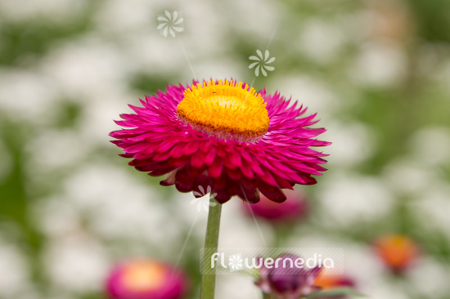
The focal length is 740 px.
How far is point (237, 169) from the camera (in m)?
0.161
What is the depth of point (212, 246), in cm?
16.4
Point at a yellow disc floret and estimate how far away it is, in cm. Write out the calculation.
Location: (225, 110)
Edges: (182, 100), (268, 120)
Apparent size = √((268 - 182)² + (120 - 100)²) = 88 px
Actual size ≈ 2.1 cm
Depth = focal length · actual size / apparent size = 740 · 2.1 / 88 = 17.7 cm
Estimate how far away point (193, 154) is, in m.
0.162
